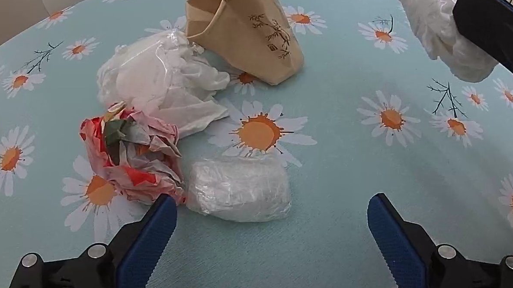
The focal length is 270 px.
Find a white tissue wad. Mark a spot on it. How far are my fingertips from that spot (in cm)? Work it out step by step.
Where the fingertips would meet: at (270, 195), depth ~ 13.1 cm
White tissue wad: at (239, 188), depth ~ 12.9 cm
Ahead = object depth - fingertip depth = 12.9 - 13.1 = -0.2 cm
Right of the fingertips ~ -1.5 cm
Down from the fingertips ~ -0.4 cm
Straight-line distance = sqrt(ahead**2 + right**2 + down**2) = sqrt((-0.2)**2 + (-1.5)**2 + (-0.4)**2) = 1.6 cm
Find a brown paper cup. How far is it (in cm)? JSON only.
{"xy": [237, 18], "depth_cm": 16.4}
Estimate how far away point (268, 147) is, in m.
0.167
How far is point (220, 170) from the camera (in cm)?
13.2
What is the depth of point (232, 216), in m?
0.126
